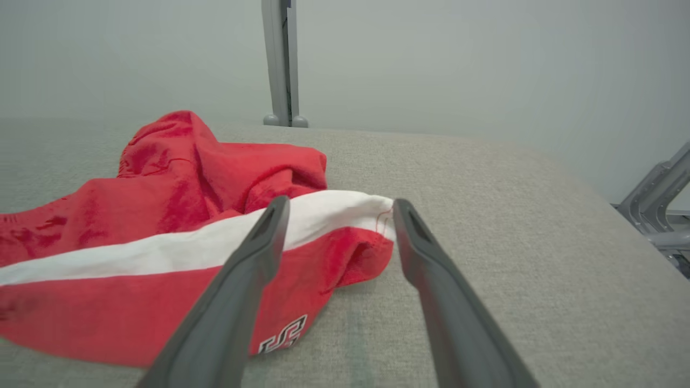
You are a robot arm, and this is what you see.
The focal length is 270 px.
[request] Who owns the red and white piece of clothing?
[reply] The photo can't show who owns it.
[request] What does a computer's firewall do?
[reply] Filters network traffic to block unwanted connections
[request] Guess how far the point at [162, 226] is from the lens. (in cm) A rough figure will do. Number only.
[reply] 16
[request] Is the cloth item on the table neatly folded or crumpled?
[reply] Crumpled, not neatly folded
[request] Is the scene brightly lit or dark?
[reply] Brightly and evenly lit
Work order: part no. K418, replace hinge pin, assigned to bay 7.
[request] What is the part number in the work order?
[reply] The part number is K418.
